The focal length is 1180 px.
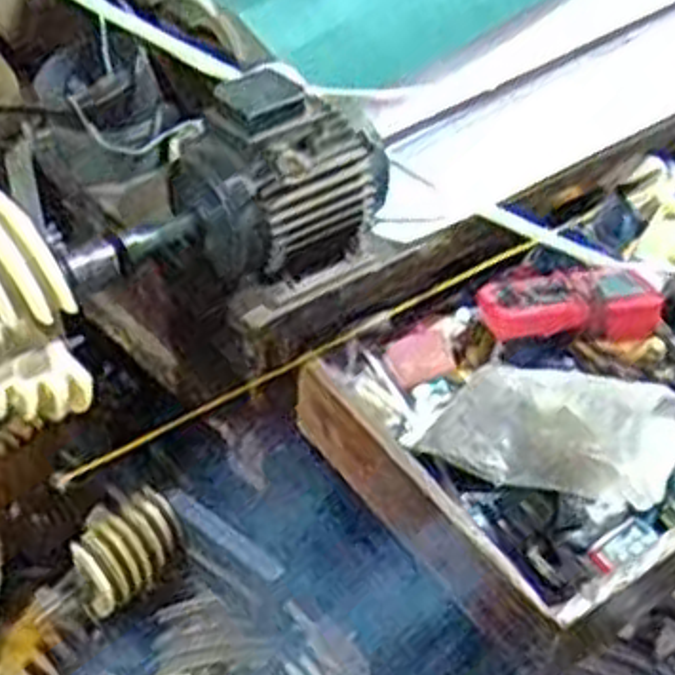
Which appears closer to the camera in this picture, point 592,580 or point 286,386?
point 592,580

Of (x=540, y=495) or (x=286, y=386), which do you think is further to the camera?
(x=286, y=386)

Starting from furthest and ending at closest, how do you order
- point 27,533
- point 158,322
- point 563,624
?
point 158,322, point 27,533, point 563,624

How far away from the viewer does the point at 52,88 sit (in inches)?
47.74

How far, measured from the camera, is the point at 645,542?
104.8 cm

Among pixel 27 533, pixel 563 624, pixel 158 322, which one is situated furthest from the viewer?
pixel 158 322

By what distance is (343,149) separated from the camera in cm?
100.8

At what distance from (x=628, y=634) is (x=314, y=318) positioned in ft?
2.123

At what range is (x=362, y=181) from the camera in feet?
3.386

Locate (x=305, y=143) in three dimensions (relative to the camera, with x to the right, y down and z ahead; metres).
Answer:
(-0.027, -0.162, 0.987)

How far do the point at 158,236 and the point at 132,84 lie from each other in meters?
0.226

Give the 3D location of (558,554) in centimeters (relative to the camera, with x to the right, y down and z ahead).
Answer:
(19.6, 19.3, 103.9)

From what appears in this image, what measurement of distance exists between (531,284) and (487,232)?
0.078 m

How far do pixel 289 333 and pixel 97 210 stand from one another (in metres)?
0.269

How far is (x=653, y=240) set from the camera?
52.12 inches

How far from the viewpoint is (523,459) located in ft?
3.397

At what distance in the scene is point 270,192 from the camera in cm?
97.3

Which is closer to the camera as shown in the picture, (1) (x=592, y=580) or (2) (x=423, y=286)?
(1) (x=592, y=580)

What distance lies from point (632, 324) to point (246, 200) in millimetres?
448

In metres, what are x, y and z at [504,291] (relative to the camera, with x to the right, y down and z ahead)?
(0.172, -0.047, 1.201)

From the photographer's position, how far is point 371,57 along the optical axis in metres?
1.294

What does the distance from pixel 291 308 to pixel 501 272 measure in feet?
0.886

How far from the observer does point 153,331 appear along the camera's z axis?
50.33 inches
